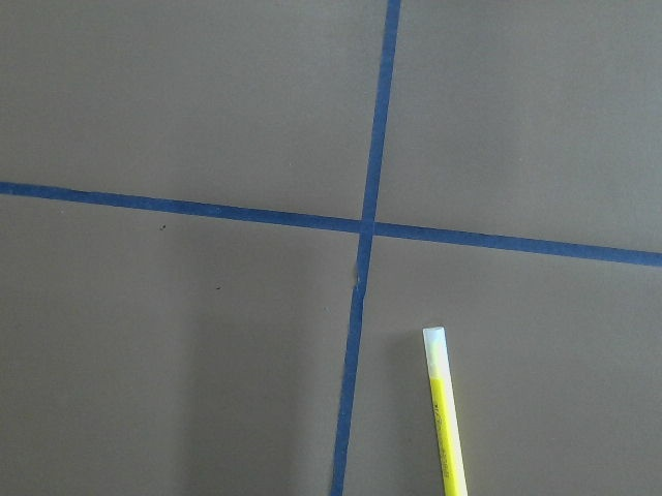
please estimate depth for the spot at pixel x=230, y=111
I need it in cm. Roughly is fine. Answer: 38 cm
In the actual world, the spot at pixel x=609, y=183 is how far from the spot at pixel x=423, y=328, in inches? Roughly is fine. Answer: 7 in
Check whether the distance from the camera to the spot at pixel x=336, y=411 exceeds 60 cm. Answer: Nope
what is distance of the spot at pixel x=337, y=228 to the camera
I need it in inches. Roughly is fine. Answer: 15 in
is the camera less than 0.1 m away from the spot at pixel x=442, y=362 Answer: Nope
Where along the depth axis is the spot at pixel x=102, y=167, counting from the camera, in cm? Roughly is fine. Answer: 38 cm
